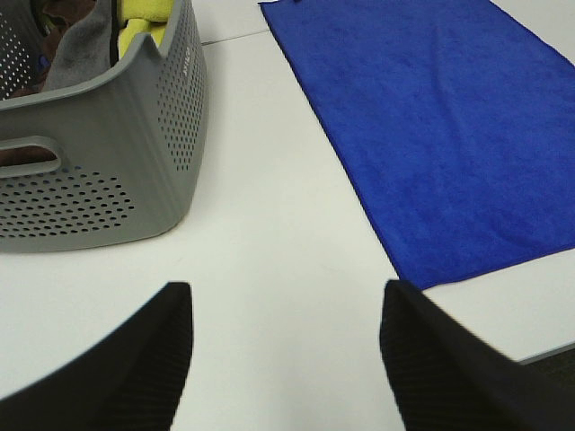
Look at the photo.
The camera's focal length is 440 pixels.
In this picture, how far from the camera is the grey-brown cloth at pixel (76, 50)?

48.9 cm.

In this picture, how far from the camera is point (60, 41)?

48.7 cm.

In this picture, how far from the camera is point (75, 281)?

43.3 cm.

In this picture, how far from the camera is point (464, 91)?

56.1 cm.

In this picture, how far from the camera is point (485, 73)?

58.0 cm.

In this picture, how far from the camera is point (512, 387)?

7.1 cm.

